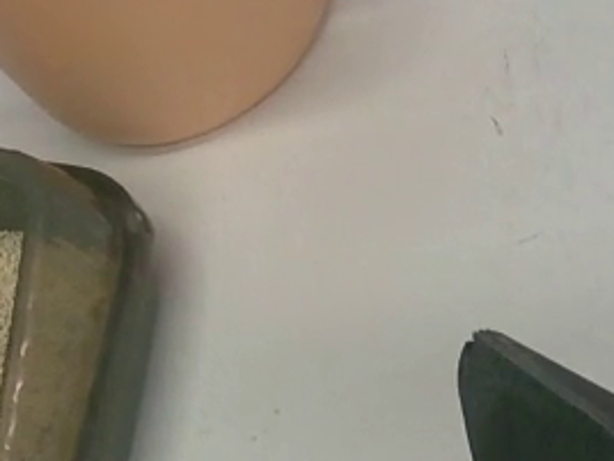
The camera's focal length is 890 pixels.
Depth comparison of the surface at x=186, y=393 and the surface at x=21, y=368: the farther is the surface at x=186, y=393.
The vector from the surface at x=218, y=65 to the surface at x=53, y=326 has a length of 174 millimeters.
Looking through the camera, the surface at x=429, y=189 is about 460 millimeters away.
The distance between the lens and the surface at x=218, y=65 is 474 millimeters.
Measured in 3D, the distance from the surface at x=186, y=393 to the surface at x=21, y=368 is 101 millimeters.
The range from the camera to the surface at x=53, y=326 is 375 millimeters.
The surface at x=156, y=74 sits 462 millimeters from the camera.
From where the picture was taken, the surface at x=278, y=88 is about 524 millimeters away.
